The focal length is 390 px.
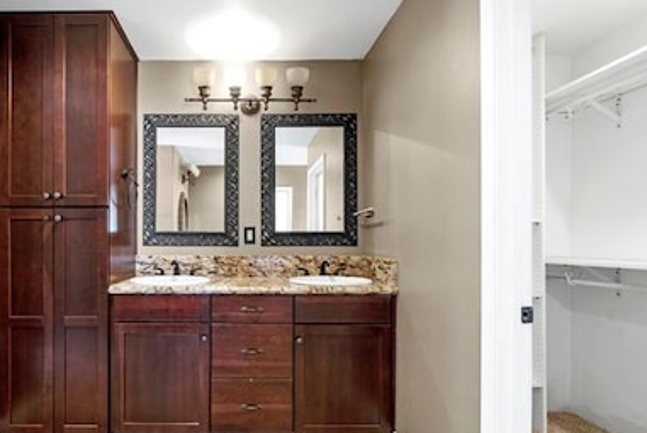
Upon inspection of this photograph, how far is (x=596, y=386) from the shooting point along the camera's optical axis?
2.79 metres

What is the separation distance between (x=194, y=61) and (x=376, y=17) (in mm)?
1213

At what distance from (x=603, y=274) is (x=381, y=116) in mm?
1624

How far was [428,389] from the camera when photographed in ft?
6.13

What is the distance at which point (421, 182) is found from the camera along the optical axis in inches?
78.5

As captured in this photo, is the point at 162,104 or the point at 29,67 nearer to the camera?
the point at 29,67

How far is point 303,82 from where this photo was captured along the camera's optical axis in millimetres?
2668

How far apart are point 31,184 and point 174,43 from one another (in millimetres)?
1248

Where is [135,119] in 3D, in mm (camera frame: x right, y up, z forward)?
(-1312, 666, 2519)

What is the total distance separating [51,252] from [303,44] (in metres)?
1.99

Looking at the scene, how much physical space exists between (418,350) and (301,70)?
1809mm

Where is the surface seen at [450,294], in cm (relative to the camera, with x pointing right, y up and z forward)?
(47, -32, 172)

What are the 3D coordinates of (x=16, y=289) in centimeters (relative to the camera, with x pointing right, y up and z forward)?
(-168, -40, 182)

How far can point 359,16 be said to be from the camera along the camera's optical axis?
237 cm

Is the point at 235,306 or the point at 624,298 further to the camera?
the point at 624,298

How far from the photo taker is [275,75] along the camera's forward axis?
106 inches

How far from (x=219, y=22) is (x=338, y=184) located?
129 centimetres

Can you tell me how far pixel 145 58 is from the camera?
258 centimetres

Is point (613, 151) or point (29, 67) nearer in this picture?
point (29, 67)

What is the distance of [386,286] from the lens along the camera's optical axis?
2.32 m

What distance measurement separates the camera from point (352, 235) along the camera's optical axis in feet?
9.38
